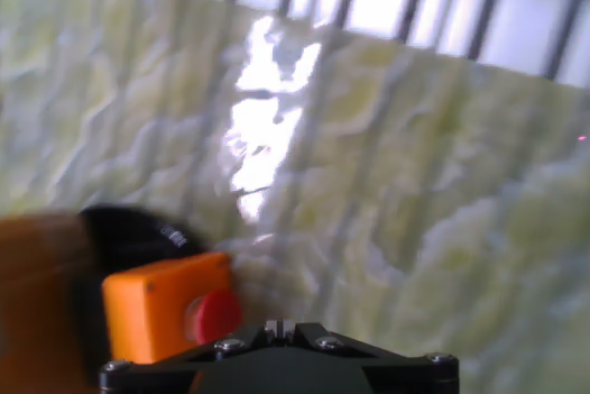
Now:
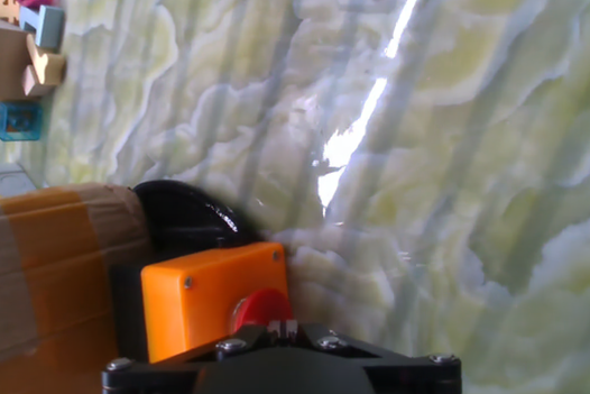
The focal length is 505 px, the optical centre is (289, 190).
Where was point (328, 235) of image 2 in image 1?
[261, 241]
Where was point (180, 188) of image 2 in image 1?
[124, 210]
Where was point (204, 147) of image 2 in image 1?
[145, 174]
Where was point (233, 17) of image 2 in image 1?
[167, 64]
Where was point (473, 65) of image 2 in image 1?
[364, 103]
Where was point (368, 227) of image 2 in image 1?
[294, 232]
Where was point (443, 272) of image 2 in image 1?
[354, 262]
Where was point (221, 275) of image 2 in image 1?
[175, 283]
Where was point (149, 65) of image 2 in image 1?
[87, 104]
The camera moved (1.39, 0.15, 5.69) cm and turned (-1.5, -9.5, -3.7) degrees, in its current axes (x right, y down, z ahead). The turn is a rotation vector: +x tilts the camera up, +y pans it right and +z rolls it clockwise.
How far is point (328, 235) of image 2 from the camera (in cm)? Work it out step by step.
Same point in image 1: (261, 241)
Lens distortion: small
Corrected for the turn = (261, 241) rotated by (1.5, 9.5, 3.7) degrees = (342, 229)
Shift in x = 342 − 328 = 14 px
Pixels from centre = 342 − 289 = 53 px
Depth = (focal length × move right − pixels from centre × move ahead) ÷ shift = (505 × 1.39 − 53 × 5.69) ÷ 14 = (701.95 − 301.57) ÷ 14 = 400.38 ÷ 14 = 28.6 cm
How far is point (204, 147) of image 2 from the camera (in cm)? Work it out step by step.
Same point in image 1: (145, 174)
Lens distortion: small
Corrected for the turn = (145, 174) rotated by (1.5, 9.5, 3.7) degrees = (234, 155)
Shift in x = 234 − 204 = 30 px
Pixels from centre = 234 − 289 = -55 px
Depth = (focal length × move right − pixels from centre × move ahead) ÷ shift = (505 × 1.39 − (-55) × 5.69) ÷ 30 = (701.95 − (-312.95)) ÷ 30 = 1014.9 ÷ 30 = 33.8 cm
